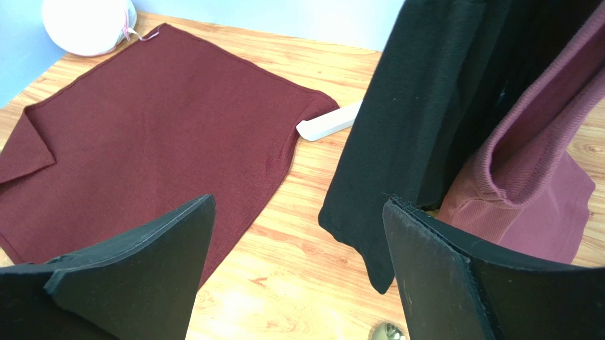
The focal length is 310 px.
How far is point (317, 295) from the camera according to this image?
1.225 feet

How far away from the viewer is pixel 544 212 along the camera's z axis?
0.402 metres

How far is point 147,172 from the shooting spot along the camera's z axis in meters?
0.482

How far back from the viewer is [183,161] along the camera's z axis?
49.2cm

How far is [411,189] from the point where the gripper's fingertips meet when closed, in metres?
0.075

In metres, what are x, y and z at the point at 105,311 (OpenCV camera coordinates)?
(-0.044, 0.032, 0.068)

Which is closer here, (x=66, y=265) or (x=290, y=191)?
(x=66, y=265)

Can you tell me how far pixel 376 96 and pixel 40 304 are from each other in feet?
0.536

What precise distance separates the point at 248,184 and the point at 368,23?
15.38 inches

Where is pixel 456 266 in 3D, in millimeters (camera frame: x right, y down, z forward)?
(41, 26, 79)

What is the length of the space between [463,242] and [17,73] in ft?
2.843

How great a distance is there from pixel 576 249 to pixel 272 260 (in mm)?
389

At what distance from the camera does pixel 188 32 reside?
68.9cm

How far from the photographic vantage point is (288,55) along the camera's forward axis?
62.8cm

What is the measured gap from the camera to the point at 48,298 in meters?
0.053

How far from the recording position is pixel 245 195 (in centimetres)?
45.2

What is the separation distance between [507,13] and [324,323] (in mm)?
342

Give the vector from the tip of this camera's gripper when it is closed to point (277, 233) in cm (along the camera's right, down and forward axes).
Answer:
(-2.9, 7.2, 27.0)

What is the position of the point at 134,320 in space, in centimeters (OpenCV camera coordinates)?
(-4.3, 4.0, 7.9)

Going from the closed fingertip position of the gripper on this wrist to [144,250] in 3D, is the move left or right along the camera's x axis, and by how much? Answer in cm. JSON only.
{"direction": "left", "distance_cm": 4.2}

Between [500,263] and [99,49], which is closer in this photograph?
[500,263]

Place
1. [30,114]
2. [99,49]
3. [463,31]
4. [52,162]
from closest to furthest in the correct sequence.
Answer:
[463,31] < [52,162] < [30,114] < [99,49]

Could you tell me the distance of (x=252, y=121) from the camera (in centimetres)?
53.3

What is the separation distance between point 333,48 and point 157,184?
436mm

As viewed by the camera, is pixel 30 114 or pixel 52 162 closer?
pixel 52 162

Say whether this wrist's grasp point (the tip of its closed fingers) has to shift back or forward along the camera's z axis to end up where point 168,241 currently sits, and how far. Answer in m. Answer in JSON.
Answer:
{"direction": "back", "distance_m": 0.050}

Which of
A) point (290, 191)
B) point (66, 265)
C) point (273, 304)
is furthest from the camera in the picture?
point (290, 191)
